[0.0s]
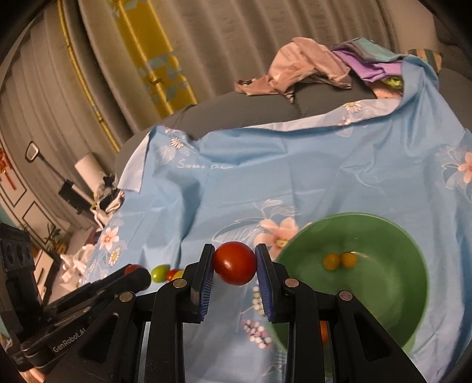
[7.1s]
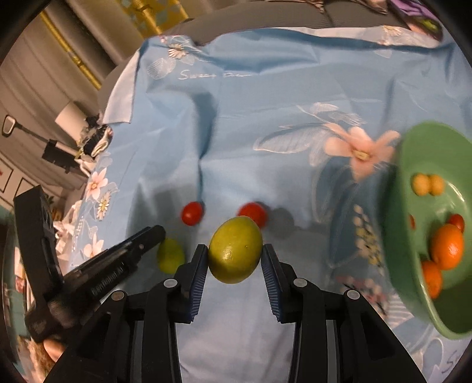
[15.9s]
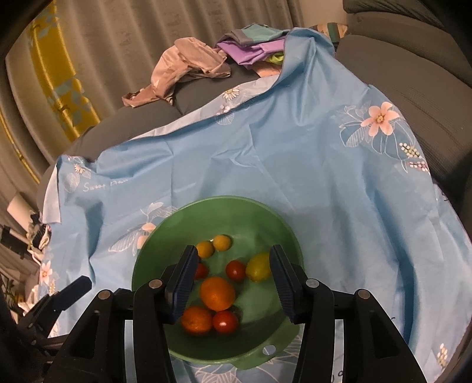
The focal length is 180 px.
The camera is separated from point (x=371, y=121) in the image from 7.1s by 18.6 cm.
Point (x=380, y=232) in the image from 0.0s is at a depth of 18.8 cm.
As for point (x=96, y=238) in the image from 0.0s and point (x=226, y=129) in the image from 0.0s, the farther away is point (x=96, y=238) in the image from 0.0s.
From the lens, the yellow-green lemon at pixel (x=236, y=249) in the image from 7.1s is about 10.9 cm away.
